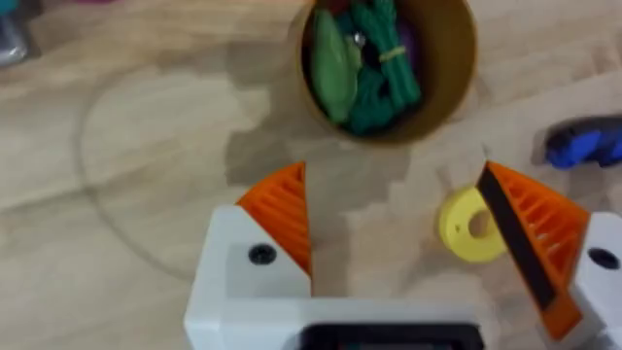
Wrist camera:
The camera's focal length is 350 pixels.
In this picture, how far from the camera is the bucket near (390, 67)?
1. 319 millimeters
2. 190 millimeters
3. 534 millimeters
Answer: 1
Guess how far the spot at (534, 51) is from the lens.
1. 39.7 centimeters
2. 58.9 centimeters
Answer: 1
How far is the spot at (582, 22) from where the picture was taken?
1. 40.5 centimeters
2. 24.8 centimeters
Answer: 1
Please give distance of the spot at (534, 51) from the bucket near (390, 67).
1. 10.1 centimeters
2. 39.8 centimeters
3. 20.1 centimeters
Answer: 3
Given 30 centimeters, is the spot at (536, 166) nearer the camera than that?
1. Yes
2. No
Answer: 2
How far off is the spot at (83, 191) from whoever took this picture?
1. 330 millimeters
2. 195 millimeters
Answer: 1
